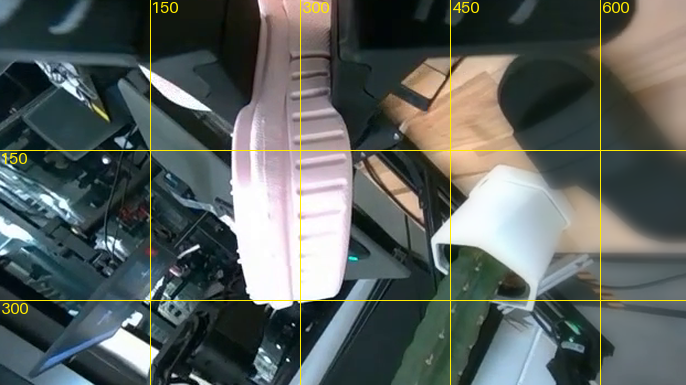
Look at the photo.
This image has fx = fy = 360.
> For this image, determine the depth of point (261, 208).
Looks like 8.1 centimeters.
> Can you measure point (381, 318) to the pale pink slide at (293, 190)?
It's about 336.9 centimeters.
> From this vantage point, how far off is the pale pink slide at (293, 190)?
Approximately 8.1 centimeters.
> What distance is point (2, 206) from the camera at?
275.3 centimeters, roughly.
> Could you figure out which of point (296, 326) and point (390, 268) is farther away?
That's point (296, 326).
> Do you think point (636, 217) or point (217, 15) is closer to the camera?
Point (217, 15) sits closer.
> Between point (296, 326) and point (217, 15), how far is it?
That's roughly 384.9 centimeters.
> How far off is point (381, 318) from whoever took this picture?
Its depth is about 323.4 centimeters.
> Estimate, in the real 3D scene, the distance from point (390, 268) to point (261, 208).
84.6 centimeters or so.
